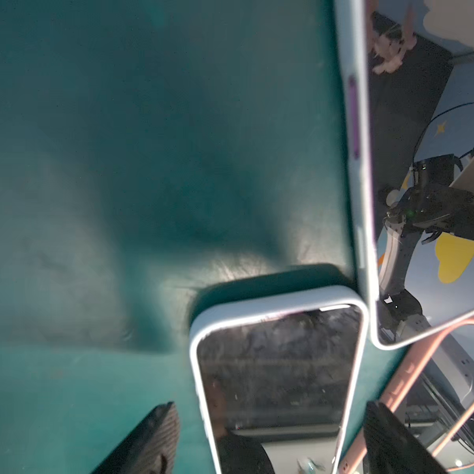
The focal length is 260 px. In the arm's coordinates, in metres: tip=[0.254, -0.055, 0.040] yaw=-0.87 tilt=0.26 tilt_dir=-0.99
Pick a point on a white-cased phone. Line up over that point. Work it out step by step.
White-cased phone: at (276, 370)
Spot straight below the gripper: (260, 361)
Gap right in the picture ≈ 0.006 m
Gap up in the picture ≈ -0.007 m
Picture right, in the arm's axes = (cos(yaw), sin(yaw)) = (cos(-0.87), sin(-0.87)) = (0.645, -0.764)
Picture up, in the arm's axes = (-sin(yaw), cos(yaw)) = (0.764, 0.645)
Move = gap right * picture right + gap up * picture up = 0.006 * (0.645, -0.764) + (-0.007) * (0.764, 0.645) = (-0.001, -0.009) m
Target = tip + move = (0.254, -0.055) + (-0.001, -0.009) = (0.253, -0.064) m
Length of the move = sqrt((-0.001)^2 + (-0.009)^2) = 0.009 m
Lined up to begin with (within 0.02 m)? 0.009 < 0.02, so yes
